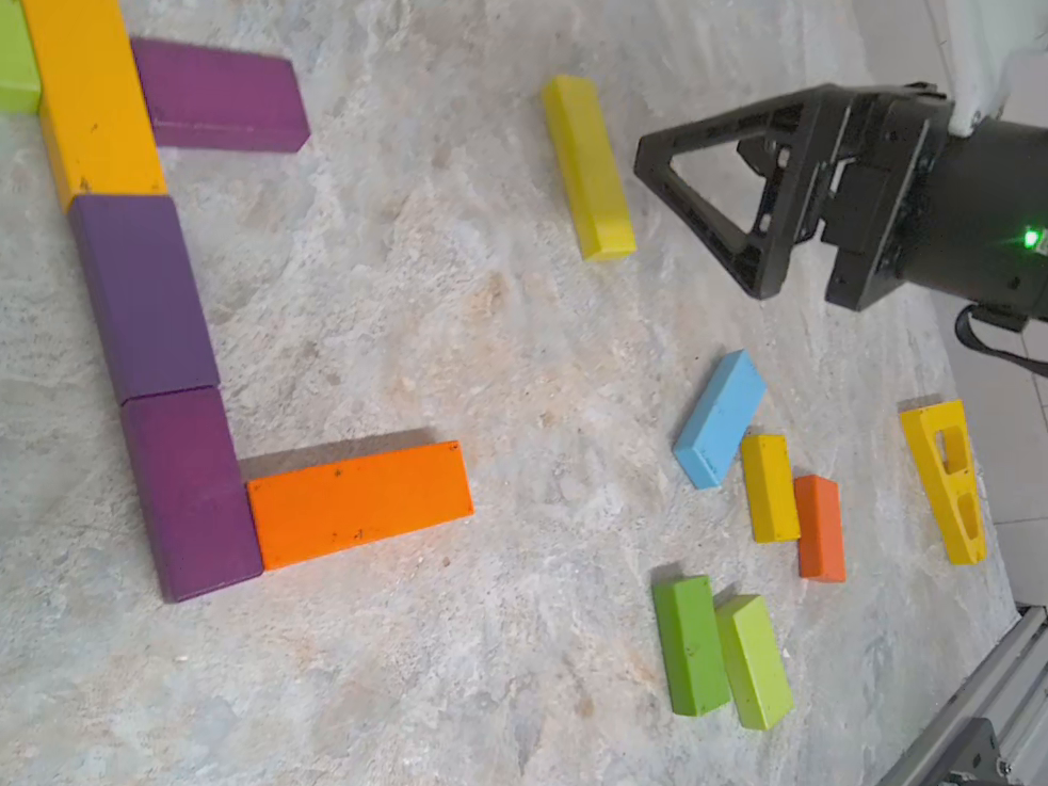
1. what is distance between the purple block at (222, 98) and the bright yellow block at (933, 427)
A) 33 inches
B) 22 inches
B
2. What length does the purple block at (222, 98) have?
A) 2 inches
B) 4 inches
A
